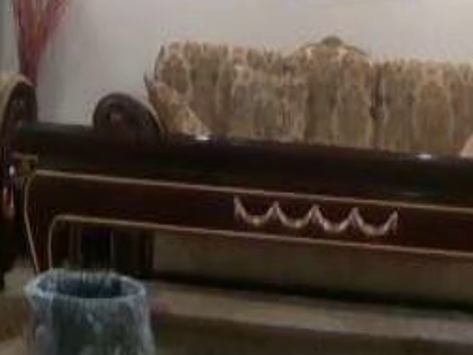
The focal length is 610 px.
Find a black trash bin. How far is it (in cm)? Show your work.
Pixel: (89, 333)
Endpoints: (31, 347), (153, 347)
Size in pixels = 153 − 31 = 122 px
Real size ≈ 22.0 cm
Depth = focal length × real size / size in pixels = 610 × 22.0 / 122 = 110.0 cm
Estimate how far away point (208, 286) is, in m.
2.855
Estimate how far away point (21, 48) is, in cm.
365.3
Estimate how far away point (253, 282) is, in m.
2.833
